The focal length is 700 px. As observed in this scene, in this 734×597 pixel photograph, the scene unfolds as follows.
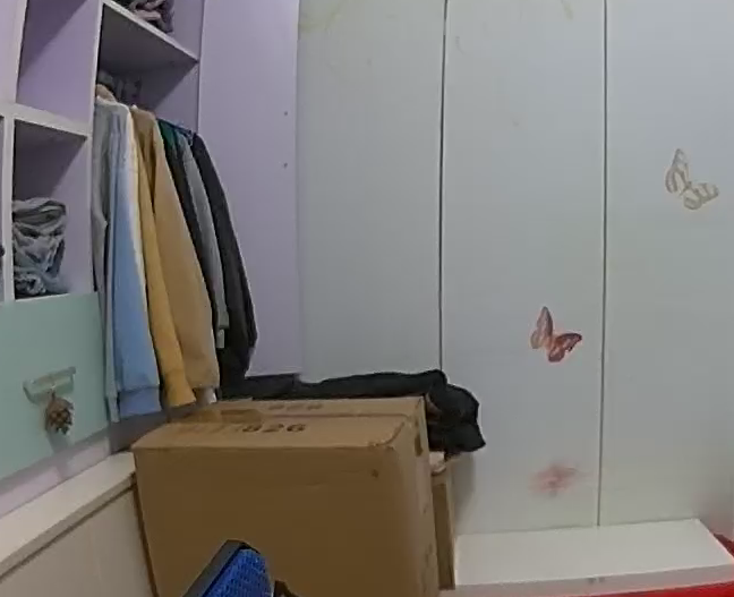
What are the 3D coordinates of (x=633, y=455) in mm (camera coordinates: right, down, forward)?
(665, 397, 1640)

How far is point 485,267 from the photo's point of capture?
5.508 feet

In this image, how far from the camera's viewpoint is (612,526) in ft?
5.361

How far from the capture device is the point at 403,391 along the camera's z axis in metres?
1.437

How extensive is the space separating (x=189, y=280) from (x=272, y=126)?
1.705 feet

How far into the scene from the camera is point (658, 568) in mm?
1366

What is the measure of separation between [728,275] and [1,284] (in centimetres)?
158.1

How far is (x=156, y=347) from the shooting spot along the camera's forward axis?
1.219 meters

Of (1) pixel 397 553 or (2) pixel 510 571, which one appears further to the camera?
(2) pixel 510 571

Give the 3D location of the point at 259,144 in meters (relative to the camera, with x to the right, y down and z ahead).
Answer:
(-0.270, -0.372, 1.675)

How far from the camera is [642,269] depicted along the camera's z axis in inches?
63.68

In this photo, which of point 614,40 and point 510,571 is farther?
point 614,40

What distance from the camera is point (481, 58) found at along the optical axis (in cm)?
165.8

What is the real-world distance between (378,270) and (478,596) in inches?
31.50

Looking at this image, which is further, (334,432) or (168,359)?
(168,359)

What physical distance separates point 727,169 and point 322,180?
1.015 metres

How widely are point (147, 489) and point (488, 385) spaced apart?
91.4cm

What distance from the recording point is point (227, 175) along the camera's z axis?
167.6cm

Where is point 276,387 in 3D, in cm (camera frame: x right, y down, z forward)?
(-21.7, 20.7, 164.8)

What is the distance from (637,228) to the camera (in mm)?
1616

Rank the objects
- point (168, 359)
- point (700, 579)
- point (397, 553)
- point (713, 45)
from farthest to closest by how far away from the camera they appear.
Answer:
point (713, 45) → point (700, 579) → point (168, 359) → point (397, 553)

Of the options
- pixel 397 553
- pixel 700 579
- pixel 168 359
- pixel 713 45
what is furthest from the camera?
pixel 713 45

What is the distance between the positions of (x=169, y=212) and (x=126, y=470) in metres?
0.485
